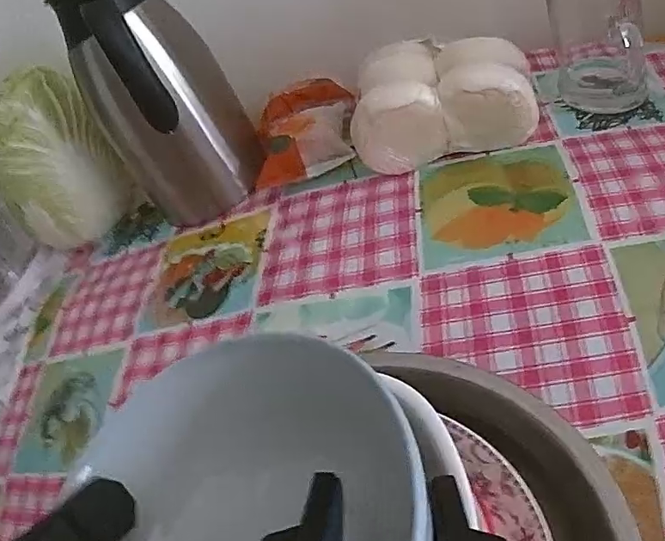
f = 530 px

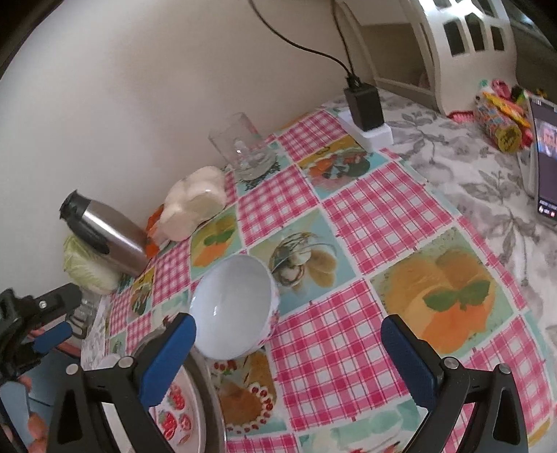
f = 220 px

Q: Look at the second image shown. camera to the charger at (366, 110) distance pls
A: 265 mm
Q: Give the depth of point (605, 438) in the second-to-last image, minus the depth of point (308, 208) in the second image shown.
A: -76 mm
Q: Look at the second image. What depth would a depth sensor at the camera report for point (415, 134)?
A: 283 mm
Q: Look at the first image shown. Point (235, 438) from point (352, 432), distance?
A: 40 mm
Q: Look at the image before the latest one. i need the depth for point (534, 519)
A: 163 mm
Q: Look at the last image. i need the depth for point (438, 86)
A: 242 mm
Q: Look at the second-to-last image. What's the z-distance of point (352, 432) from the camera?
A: 130 mm
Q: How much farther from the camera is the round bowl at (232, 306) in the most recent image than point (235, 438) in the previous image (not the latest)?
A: 87 mm
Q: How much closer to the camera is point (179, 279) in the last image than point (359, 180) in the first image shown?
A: 79 mm
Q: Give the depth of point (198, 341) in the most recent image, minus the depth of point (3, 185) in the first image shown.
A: -274 mm
